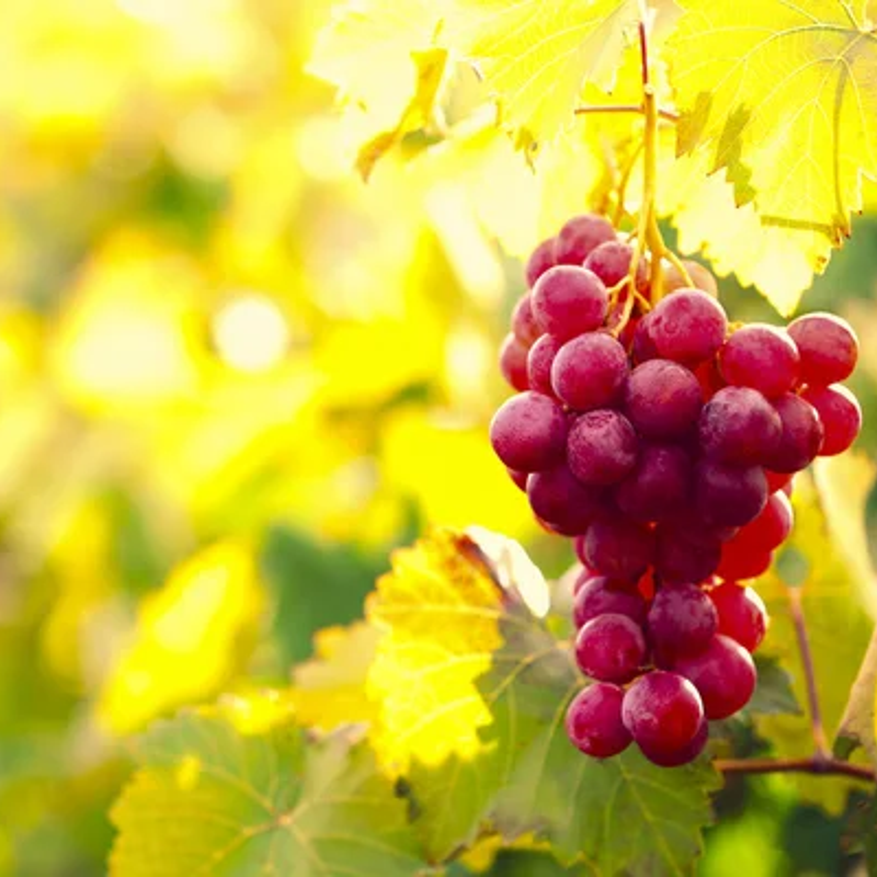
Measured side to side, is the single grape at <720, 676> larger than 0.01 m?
Yes.
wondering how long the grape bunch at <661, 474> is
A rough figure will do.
0.15 m.
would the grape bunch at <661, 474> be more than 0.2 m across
No.
